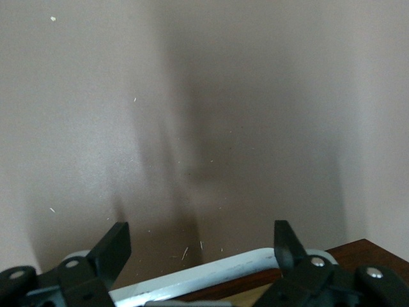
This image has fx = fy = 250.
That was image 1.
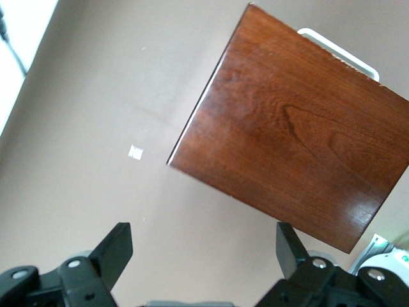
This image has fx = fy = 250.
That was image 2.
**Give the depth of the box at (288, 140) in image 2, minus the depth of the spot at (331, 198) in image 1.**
6.4 cm.

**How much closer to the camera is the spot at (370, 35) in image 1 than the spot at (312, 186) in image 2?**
9.9 cm.

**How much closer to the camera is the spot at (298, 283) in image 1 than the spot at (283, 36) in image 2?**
26.4 cm.

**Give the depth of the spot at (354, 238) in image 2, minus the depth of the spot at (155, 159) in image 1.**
13.6 cm.

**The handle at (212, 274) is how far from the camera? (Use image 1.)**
15.8 cm.

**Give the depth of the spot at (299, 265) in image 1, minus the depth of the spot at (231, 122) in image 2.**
-27.0 cm.

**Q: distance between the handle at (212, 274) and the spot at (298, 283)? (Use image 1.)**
8.5 cm.

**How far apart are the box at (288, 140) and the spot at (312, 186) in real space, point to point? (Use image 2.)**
8.4 cm.

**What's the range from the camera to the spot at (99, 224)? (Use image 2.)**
60.3 cm.

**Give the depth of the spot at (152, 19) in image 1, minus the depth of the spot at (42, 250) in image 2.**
-35.9 cm.

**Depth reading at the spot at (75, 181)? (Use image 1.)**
26.0 cm.

